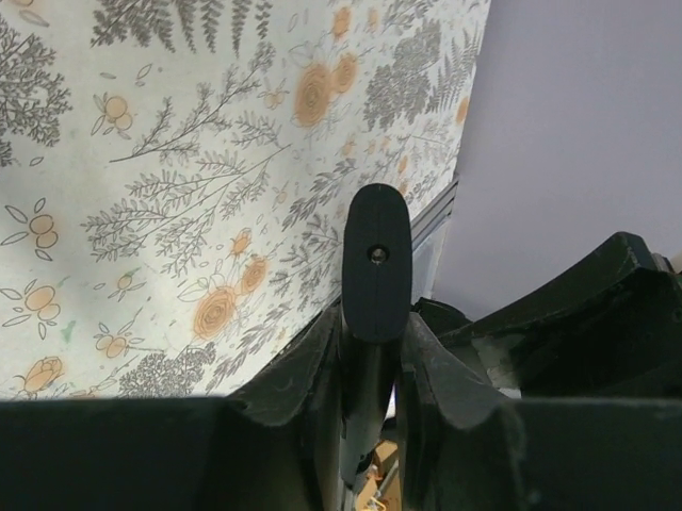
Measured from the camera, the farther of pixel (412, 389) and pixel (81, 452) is pixel (412, 389).
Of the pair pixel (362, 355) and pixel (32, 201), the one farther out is pixel (32, 201).
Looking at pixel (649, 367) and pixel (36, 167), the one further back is pixel (36, 167).
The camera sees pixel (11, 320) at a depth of 0.217 m.
